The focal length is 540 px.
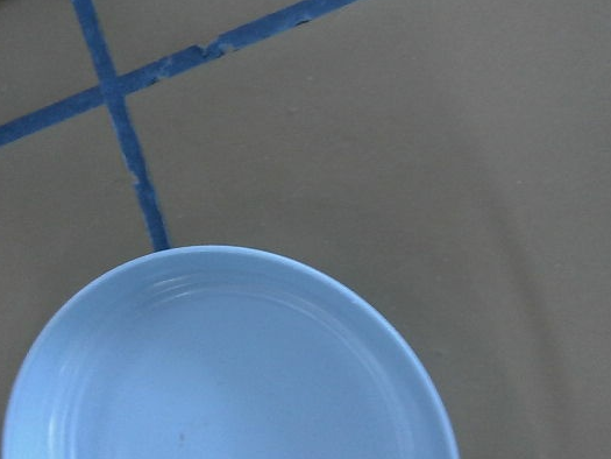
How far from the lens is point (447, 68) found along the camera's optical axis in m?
0.239

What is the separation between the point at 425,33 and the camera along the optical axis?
24.1cm

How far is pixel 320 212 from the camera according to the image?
0.812 ft

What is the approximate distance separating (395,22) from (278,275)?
0.408 ft

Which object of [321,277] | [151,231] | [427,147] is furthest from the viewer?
[151,231]

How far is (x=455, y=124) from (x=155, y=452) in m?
0.207

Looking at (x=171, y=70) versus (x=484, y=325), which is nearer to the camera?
(x=484, y=325)

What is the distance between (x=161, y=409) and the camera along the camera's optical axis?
0.837 ft

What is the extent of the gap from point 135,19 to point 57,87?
52 millimetres

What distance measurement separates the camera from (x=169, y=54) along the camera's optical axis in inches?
10.21

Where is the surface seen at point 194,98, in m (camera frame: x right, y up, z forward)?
(-0.053, 0.063, 0.257)

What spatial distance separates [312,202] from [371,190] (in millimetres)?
28

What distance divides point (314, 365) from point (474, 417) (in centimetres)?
7.3

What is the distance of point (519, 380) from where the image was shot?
0.233m

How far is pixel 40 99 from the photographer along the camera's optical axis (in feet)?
0.886

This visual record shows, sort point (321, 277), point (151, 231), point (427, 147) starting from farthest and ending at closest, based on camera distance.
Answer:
point (151, 231) → point (427, 147) → point (321, 277)

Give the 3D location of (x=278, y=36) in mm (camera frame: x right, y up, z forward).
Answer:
(-12, 90, 251)

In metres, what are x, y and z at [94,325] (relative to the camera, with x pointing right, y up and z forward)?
(-0.097, -0.044, 0.248)

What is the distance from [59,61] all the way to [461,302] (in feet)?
0.740

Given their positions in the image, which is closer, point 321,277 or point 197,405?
point 321,277

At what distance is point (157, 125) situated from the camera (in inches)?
10.25

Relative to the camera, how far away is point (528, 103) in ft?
0.767
